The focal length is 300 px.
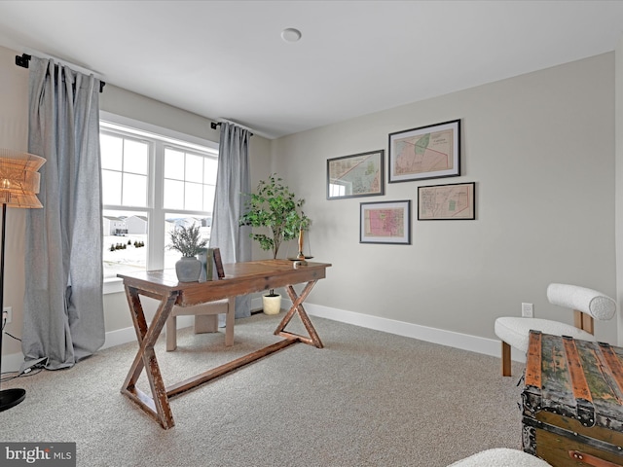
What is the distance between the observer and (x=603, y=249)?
230 cm

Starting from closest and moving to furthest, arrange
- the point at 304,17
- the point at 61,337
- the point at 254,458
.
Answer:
1. the point at 254,458
2. the point at 304,17
3. the point at 61,337

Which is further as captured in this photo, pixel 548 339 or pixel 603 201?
pixel 603 201

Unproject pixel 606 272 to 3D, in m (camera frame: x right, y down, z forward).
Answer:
(2.24, 0.30, 2.28)

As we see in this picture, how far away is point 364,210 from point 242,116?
1.89 m

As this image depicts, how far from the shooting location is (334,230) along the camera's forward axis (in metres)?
3.89

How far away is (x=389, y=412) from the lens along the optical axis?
1846 mm

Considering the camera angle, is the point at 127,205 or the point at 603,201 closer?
the point at 603,201

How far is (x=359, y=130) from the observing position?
3.65 m

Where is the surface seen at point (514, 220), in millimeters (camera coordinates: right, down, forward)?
(1798, -116, 2660)

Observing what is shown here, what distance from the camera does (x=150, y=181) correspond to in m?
3.28

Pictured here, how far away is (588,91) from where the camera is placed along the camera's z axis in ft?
7.74

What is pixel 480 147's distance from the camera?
9.30 feet

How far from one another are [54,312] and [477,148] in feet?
12.9

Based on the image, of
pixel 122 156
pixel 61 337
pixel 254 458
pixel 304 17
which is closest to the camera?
pixel 254 458

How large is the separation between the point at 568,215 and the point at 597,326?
34.7 inches

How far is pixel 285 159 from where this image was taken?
440 centimetres

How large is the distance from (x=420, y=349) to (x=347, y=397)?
117cm

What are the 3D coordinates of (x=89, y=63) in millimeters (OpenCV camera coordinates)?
(-1882, -1437, 2541)

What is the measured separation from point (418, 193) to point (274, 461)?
267 cm

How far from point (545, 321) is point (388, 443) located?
1.47 metres

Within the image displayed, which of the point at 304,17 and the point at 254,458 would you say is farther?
the point at 304,17

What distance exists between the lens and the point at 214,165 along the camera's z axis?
3.95 m
